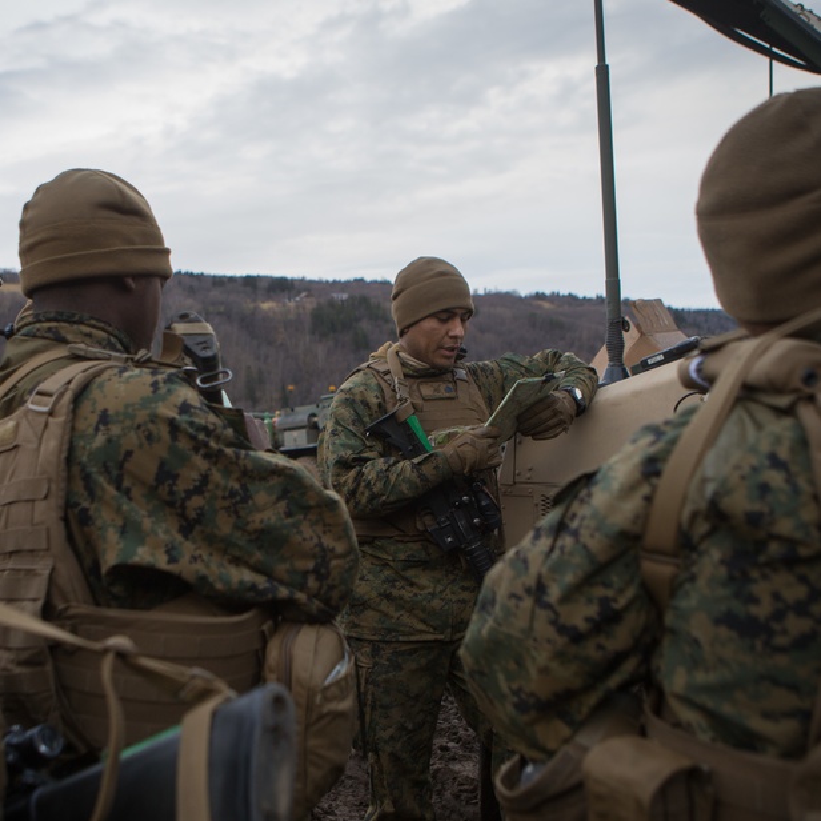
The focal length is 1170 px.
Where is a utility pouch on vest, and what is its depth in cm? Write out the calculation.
Pixel: (152, 640)
Edges: (59, 685), (264, 635)
Size in pixels = sqrt((264 - 59)^2 + (685 - 635)^2) = 211 px
Actual size: about 28.8 cm
Distance from the camera = focal length * actual size / size in pixels = 1170 * 28.8 / 211 = 159.7 cm
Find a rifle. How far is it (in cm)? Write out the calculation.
Pixel: (447, 499)
Edges: (389, 412), (491, 565)
Size in pixels = sqrt((491 - 389)^2 + (565 - 412)^2) = 184 px
Actual size: about 41.5 cm
Distance from the camera = focal length * actual size / size in pixels = 1170 * 41.5 / 184 = 263.9 cm
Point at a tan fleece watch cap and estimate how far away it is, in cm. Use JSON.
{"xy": [813, 205], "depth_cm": 132.0}
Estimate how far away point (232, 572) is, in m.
1.617
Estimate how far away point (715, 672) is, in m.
1.277
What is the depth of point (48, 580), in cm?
157.4
